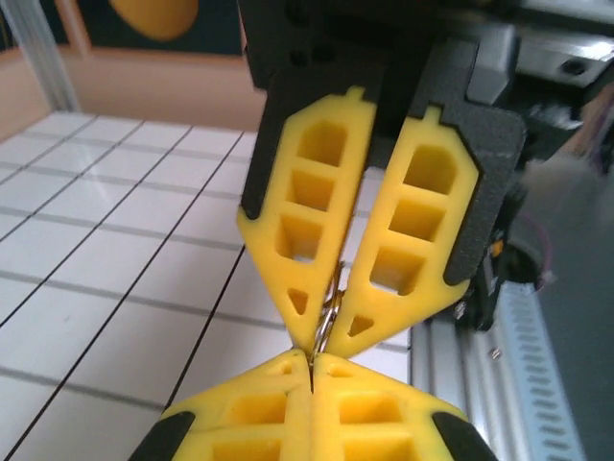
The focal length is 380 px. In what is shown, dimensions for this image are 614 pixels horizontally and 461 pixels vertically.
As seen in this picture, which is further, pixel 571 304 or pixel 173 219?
pixel 173 219

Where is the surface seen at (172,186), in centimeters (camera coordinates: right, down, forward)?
(-19.6, -6.8, 56.0)

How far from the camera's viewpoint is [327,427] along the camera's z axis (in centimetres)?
6.0

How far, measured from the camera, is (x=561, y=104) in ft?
0.35

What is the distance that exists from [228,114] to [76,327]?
0.50m

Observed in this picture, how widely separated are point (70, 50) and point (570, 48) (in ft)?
2.90

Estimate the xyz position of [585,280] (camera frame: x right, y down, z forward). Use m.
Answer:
(0.320, 0.055, 0.428)

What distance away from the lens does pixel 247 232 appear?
0.312 feet

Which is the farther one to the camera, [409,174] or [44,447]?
[44,447]

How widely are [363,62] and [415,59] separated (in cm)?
1.4

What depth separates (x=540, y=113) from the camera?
107 mm

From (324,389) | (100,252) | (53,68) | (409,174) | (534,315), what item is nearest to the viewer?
(324,389)

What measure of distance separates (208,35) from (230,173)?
0.27 meters

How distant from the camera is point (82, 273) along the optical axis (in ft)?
1.40

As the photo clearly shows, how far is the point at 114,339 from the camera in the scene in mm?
364

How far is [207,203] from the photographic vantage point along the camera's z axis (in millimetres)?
530

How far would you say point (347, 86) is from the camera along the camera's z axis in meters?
0.09
